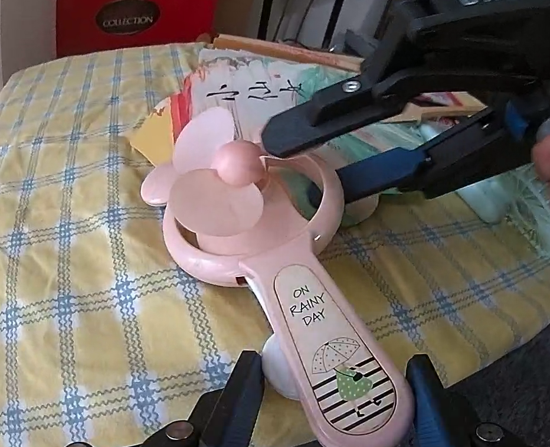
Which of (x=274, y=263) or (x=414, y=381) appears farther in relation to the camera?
(x=274, y=263)

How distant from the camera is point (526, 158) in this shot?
14.4 centimetres

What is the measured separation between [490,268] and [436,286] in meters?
0.05

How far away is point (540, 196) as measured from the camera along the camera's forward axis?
0.17m

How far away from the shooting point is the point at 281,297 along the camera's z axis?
0.410 feet

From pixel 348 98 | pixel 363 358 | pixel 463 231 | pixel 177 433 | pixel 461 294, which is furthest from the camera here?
pixel 463 231

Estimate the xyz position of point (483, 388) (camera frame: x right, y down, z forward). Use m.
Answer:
(0.104, 0.083, 0.149)

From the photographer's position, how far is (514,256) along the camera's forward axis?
21.2 centimetres

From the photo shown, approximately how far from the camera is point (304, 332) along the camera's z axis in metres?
0.11

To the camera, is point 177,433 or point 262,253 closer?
point 177,433

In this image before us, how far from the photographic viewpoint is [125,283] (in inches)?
6.13

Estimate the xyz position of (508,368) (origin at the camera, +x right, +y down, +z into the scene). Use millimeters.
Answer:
(121, 74, 151)

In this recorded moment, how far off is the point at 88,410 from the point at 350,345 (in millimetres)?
102

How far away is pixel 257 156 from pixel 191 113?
0.363 ft

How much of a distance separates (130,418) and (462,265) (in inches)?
7.57

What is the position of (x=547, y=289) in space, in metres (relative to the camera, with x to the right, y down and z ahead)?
(0.179, 0.039, 0.189)

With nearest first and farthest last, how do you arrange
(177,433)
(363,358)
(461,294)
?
1. (177,433)
2. (363,358)
3. (461,294)

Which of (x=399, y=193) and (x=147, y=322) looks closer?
(x=147, y=322)

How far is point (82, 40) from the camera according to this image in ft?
1.80

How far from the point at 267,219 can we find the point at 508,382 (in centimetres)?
14.6

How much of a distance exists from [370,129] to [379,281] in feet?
0.44

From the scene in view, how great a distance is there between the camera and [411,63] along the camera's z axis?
0.12m

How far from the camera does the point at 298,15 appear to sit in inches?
42.14
